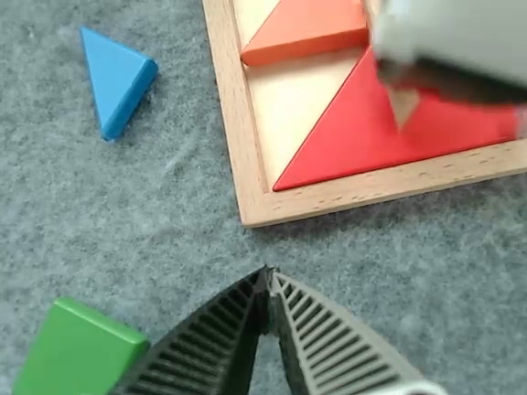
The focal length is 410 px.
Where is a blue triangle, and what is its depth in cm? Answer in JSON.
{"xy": [117, 77], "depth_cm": 15.0}
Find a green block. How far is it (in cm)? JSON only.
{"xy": [74, 351], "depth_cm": 13.3}
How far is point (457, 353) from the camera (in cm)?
12.6
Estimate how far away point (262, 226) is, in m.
0.14
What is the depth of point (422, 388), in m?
0.08
